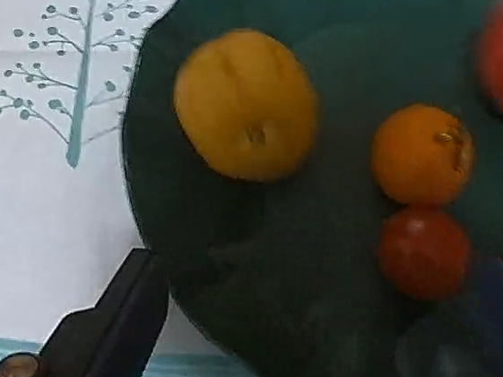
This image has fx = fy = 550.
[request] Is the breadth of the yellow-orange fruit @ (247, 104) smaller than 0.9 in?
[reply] No.
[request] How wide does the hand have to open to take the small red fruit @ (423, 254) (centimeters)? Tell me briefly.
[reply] The width of the small red fruit @ (423, 254) is 3.5 cm.
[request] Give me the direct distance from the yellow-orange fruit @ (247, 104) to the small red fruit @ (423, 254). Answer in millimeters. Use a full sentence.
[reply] A straight line from the yellow-orange fruit @ (247, 104) to the small red fruit @ (423, 254) would be 82 mm long.
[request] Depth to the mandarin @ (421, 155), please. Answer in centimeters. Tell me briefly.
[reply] The mandarin @ (421, 155) appears at a camera distance of 20.1 cm.
